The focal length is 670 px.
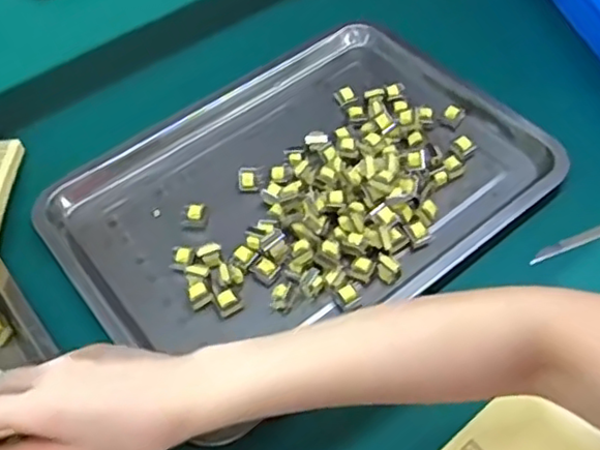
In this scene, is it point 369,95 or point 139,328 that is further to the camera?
point 369,95

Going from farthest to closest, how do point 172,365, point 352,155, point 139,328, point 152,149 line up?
point 152,149, point 352,155, point 139,328, point 172,365

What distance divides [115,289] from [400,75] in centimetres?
33.8

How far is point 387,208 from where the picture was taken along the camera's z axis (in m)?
0.537

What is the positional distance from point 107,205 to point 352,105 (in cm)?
24.0

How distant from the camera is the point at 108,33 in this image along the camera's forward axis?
1.122 metres

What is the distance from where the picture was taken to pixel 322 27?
41.85 inches

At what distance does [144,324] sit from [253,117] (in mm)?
238

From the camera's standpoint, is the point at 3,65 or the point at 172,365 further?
the point at 3,65

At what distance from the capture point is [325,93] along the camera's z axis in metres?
0.673

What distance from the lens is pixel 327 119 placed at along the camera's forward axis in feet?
2.110

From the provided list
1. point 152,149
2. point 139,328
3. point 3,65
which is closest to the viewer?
point 139,328

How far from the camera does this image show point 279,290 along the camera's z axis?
20.21 inches

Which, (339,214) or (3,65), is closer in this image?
(339,214)

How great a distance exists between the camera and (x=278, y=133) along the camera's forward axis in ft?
2.120

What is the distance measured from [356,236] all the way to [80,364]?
230 millimetres

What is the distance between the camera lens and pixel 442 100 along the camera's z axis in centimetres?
63.4

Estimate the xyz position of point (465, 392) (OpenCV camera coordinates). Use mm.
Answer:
(94, 95, 382)

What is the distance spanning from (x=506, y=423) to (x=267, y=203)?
0.846 ft

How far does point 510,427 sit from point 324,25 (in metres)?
0.764

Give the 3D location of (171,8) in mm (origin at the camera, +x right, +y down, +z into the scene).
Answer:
(-217, -367, 1140)

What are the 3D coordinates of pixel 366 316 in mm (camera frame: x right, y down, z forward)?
(40, 54, 404)

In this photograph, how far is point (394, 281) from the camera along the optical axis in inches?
20.71
